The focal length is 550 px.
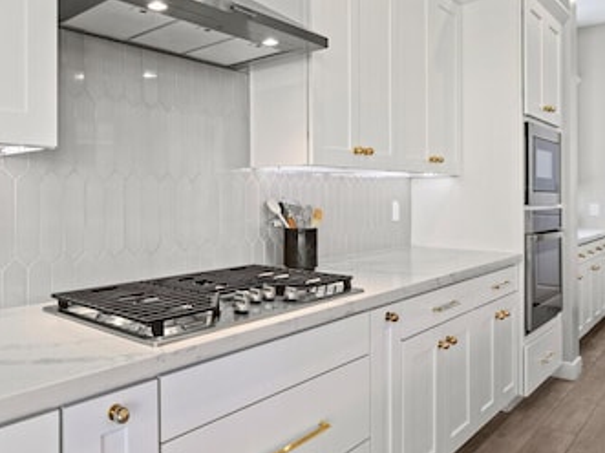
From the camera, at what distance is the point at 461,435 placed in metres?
2.51

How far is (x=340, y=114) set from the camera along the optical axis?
2.23 meters

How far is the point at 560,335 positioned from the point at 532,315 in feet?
2.21

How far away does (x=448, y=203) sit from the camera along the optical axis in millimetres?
3411

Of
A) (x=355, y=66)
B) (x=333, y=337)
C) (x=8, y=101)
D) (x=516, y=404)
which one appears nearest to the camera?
(x=8, y=101)

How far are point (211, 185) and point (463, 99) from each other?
73.1 inches

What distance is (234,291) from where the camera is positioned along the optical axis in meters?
1.56

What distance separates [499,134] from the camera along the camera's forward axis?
3.18 m

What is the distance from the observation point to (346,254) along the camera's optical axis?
9.48 feet

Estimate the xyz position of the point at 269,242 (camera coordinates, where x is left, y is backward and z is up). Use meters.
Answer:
(0.15, -2.37, -0.06)

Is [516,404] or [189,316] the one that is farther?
[516,404]

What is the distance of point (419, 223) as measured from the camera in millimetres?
3520

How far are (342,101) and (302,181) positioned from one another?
1.53 feet

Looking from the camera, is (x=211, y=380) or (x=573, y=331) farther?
(x=573, y=331)

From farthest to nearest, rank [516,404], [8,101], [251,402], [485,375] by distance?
[516,404] > [485,375] > [251,402] > [8,101]

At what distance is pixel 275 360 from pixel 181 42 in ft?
3.47

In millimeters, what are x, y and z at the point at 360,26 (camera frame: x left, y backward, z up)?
(-234, -2339, 851)

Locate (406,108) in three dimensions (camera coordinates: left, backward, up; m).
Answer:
(-0.48, -2.73, 0.58)

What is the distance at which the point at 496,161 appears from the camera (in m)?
3.21

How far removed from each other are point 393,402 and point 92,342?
1.17 m

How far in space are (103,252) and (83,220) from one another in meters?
0.13

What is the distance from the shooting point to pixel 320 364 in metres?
1.59

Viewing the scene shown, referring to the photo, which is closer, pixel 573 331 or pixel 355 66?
pixel 355 66
